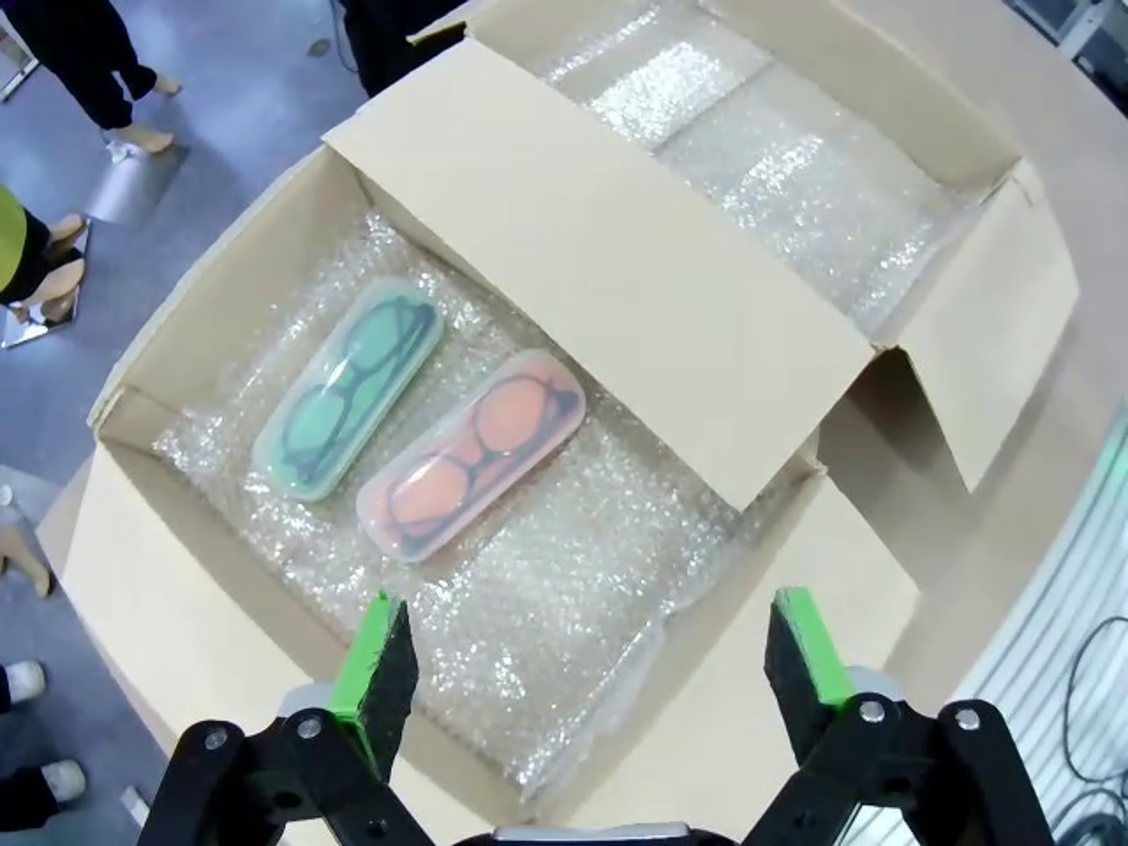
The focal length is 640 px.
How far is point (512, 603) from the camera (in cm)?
40.5
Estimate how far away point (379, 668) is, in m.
0.111
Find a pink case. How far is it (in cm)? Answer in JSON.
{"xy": [445, 480], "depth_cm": 42.3}
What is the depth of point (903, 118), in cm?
44.9
